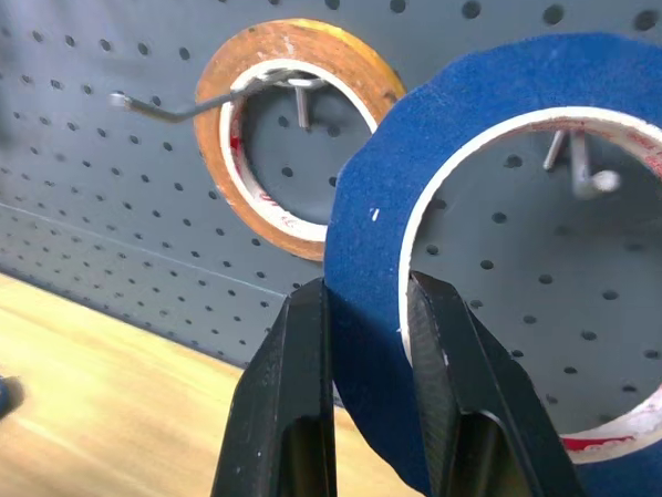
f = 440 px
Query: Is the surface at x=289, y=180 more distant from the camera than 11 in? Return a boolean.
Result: False
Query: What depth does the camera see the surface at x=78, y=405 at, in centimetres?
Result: 31.4 cm.
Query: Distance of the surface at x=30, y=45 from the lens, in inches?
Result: 9.2 in.
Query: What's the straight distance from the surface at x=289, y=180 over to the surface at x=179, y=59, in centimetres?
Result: 7.2 cm.
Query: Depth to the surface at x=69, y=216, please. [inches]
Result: 12.5 in.
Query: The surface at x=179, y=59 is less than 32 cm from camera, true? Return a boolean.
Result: True
